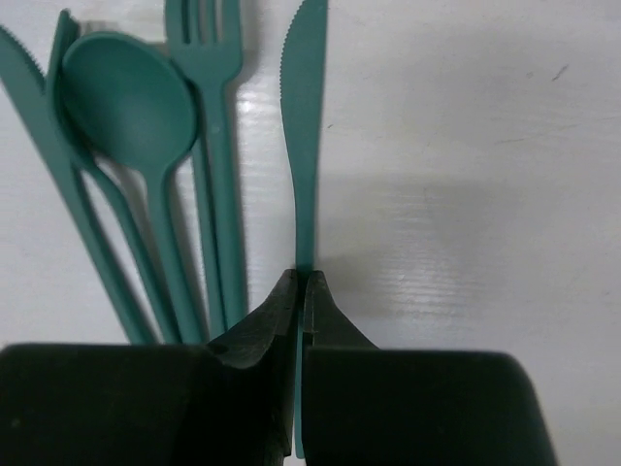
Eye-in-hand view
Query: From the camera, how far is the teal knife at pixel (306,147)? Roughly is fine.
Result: 13cm or so.
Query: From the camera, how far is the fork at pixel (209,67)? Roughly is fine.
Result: 12cm or so.
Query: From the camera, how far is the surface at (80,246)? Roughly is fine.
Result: 15cm or so.
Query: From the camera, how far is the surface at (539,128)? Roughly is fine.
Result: 13cm or so.
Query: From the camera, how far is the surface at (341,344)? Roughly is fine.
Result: 8cm or so.
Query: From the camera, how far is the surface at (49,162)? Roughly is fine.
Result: 14cm or so.
